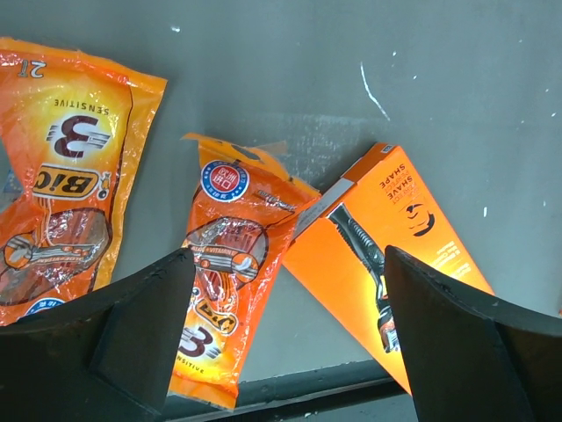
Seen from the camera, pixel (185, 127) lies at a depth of 190 mm.
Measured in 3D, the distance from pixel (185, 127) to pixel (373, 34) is 126 mm.
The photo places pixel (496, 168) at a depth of 259 mm.
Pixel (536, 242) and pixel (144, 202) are 314 mm apart.
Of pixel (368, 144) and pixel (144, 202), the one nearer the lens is pixel (144, 202).
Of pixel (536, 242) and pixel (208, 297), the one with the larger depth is pixel (536, 242).
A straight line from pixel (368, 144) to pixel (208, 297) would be 138 mm long.
